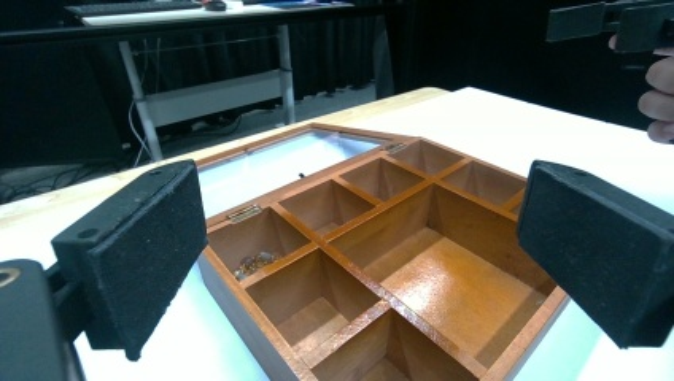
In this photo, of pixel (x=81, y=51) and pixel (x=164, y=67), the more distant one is pixel (x=164, y=67).
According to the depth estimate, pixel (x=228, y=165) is 1.4 ft from the camera.
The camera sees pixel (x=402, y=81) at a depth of 5.0 ft.
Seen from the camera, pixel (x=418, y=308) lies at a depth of 0.8 ft.
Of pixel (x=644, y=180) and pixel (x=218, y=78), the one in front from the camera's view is pixel (x=644, y=180).
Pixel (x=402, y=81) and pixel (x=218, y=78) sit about 4.2 ft from each other.
